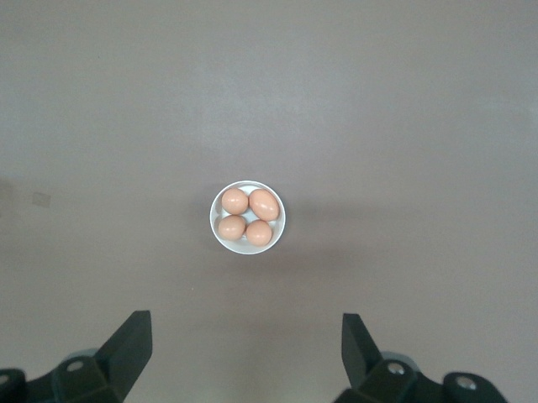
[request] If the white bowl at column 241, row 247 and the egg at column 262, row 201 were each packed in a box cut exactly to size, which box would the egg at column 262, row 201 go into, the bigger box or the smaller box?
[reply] the smaller box
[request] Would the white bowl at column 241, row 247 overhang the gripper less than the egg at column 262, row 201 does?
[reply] no
